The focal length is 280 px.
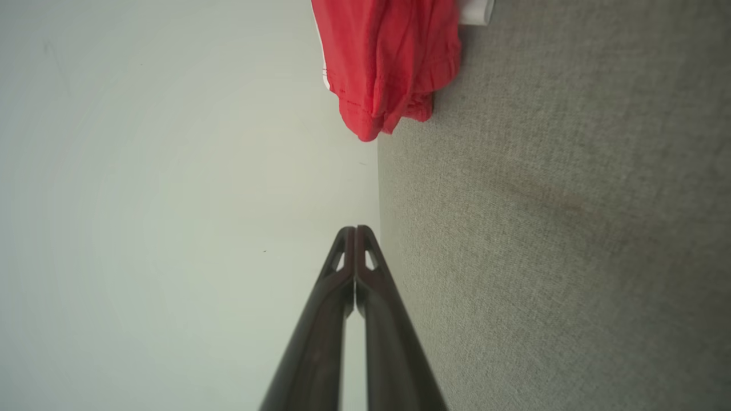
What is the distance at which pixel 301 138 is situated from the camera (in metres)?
0.54

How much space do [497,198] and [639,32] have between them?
0.09 m

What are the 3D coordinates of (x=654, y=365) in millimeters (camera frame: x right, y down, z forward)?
(94, 45, 86)

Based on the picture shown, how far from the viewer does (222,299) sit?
60.7cm

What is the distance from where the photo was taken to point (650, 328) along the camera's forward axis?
0.09 m

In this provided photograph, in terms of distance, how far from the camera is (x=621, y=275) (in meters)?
0.09

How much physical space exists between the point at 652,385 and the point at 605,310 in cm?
2.6

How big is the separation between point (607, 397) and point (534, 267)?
2.22 inches

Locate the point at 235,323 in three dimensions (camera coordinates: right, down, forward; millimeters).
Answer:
(-294, 218, 631)

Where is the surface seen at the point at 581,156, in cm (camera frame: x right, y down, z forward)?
(8.1, -2.6, 10.3)

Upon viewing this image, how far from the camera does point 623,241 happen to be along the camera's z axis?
0.302 feet

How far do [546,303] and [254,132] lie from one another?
1.737 ft

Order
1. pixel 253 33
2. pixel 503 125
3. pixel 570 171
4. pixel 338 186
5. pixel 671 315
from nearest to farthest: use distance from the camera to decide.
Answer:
1. pixel 671 315
2. pixel 570 171
3. pixel 503 125
4. pixel 253 33
5. pixel 338 186

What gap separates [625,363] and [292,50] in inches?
22.18

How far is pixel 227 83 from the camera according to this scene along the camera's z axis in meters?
0.47

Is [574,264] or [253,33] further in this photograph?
[253,33]

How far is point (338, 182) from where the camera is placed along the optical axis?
1.899 feet

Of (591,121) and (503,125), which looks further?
(503,125)

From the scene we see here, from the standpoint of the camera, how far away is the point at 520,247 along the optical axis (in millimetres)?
141

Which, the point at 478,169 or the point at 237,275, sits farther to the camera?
the point at 237,275

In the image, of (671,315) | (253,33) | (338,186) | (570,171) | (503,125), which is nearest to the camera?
(671,315)

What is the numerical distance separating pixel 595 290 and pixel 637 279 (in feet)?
0.05

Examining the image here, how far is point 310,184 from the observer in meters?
0.57
